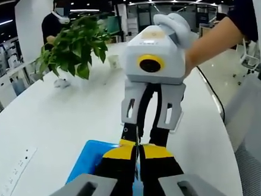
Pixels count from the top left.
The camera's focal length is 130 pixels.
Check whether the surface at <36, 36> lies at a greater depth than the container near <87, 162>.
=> Yes
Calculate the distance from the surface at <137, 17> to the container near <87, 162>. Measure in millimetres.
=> I get 6510 mm.
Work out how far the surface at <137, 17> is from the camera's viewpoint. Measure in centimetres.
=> Its depth is about 529.0 cm.
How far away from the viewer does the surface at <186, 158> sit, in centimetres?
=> Its depth is about 24.9 cm.
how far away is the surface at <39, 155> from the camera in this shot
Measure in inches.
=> I'd say 11.2 in.
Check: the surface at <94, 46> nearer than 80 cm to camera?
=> Yes
